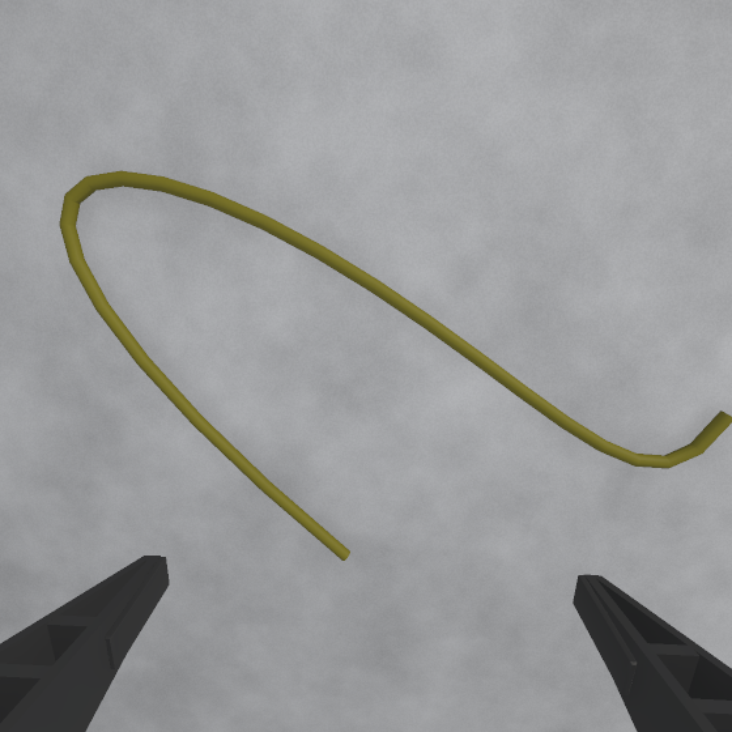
The estimated depth of the spot at (648, 171) from the camera is 161 mm.
Looking through the camera, the spot at (415, 318) is about 175 mm away.
The distance from the camera to the spot at (196, 136) is 167 mm.
In the comparison between the spot at (569, 455) and the spot at (154, 43), the closer to the camera is the spot at (154, 43).
Relative to the camera, the spot at (67, 411) sits at a depth of 199 mm.
